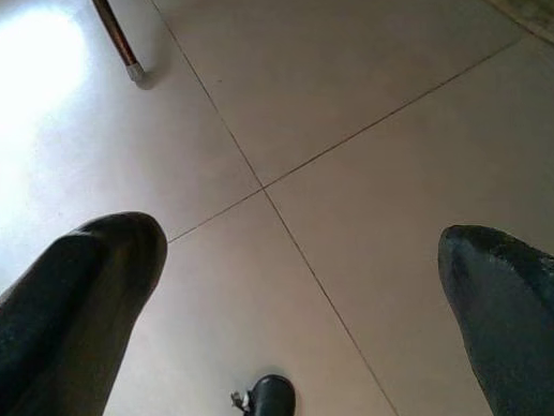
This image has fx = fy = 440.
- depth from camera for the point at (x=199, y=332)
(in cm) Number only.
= 65.6
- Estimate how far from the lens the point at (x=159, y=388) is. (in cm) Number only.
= 64.2
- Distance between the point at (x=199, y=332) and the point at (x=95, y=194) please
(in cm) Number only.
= 28.0
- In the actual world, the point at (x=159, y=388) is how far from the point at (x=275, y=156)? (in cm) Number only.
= 40.1
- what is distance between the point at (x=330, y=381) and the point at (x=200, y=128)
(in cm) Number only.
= 44.8
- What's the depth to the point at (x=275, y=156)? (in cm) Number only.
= 70.1
